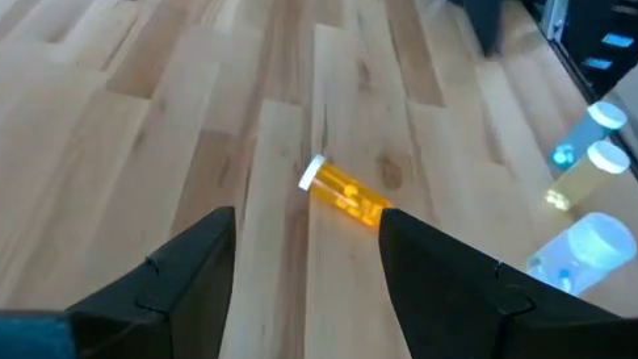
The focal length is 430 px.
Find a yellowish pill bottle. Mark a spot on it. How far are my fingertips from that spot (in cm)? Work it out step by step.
Where the fingertips would meet: pixel (316, 229), depth ≈ 11.0 cm
Yellowish pill bottle: pixel (328, 183), depth ≈ 30.5 cm
Ahead = object depth - fingertip depth = 30.5 - 11.0 = 19.5 cm
Right of the fingertips ≈ 2.7 cm
Down from the fingertips ≈ 0.1 cm
Distance = sqrt(ahead^2 + right^2 + down^2) = sqrt(19.5^2 + 2.7^2 + 0.1^2) = 19.7 cm
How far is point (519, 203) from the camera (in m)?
0.350
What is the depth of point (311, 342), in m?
0.241
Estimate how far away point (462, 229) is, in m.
0.319
